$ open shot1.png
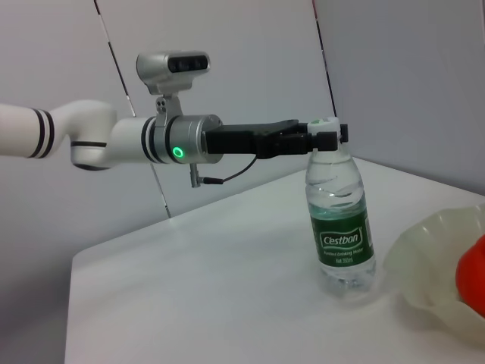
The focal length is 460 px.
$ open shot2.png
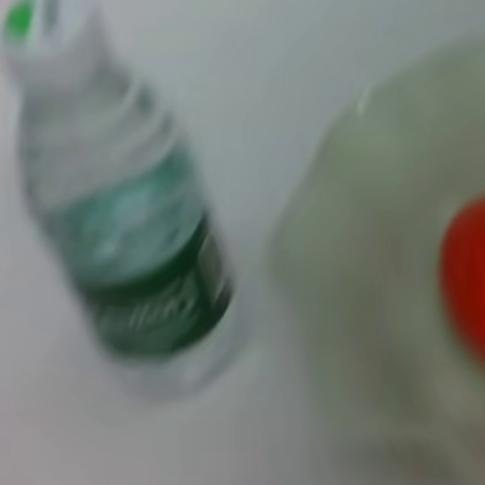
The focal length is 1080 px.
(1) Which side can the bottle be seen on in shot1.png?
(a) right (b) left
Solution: (a) right
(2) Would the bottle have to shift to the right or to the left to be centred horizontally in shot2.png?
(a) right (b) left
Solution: (a) right
